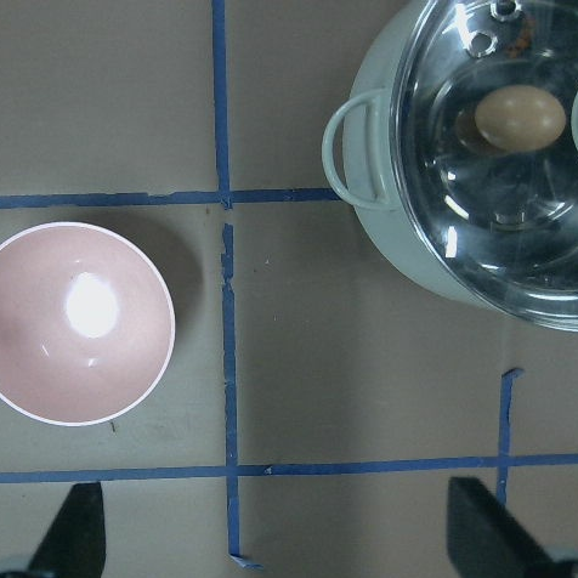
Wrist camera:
Q: Which side of the fingers is the egg at (520, 118) on, and how far over? Round it. Reply in plain English.
A: Compared with the fingertips, the egg at (520, 118) sits off to the side by 6 inches right.
Q: Measure the sideways offset of the lid at (500, 132) from the jaws. Round it. Reply in plain English.
A: The side-to-side move that centers the gripper on the lid at (500, 132) is 5 inches right.
Q: How far in front of the end effector tip, along its axis, is the egg at (520, 118)? Round it. Reply in plain English.
A: To be level with the egg at (520, 118), the gripper must still advance 6 inches.
